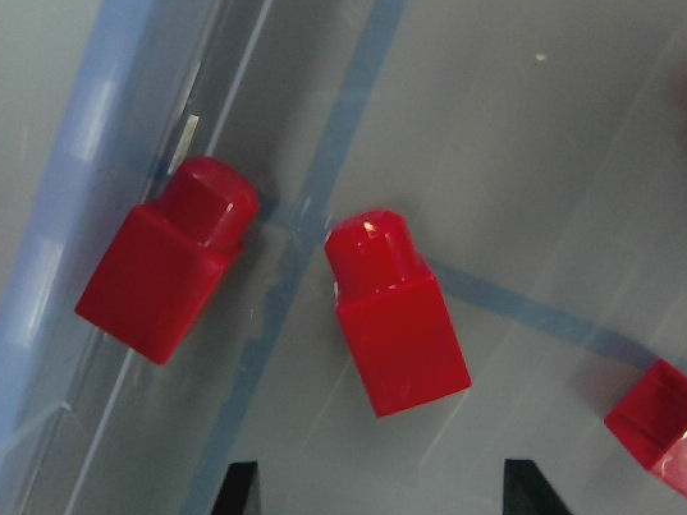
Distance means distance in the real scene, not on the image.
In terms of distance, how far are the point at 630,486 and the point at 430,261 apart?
0.396 ft

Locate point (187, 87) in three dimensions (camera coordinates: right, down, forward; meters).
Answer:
(-0.050, -0.054, 0.190)

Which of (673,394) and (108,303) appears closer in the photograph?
(108,303)

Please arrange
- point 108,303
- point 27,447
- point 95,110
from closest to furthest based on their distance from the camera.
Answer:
point 108,303
point 95,110
point 27,447

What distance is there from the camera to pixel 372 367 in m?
0.175

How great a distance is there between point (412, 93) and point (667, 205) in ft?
0.311

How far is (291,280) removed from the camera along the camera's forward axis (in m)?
0.206

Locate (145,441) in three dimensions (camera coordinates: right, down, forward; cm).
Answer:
(-7.4, 6.9, 21.8)

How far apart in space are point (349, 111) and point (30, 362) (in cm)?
13.7

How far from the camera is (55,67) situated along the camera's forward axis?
0.187 metres

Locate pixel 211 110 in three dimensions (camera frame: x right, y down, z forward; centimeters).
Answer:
(-4.2, -4.7, 19.2)

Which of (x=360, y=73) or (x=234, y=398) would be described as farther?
(x=234, y=398)

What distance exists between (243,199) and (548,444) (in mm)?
147

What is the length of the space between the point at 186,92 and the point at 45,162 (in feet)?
0.171

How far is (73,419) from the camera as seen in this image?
0.704ft

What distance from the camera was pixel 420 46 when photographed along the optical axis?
0.623ft

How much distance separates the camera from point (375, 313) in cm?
17.1

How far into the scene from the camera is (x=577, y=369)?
0.216m

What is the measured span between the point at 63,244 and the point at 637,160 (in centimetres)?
19.3

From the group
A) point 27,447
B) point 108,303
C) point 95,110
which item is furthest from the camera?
point 27,447

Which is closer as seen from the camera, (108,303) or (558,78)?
(108,303)

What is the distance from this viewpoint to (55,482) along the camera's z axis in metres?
0.220

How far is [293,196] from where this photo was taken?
7.85 inches
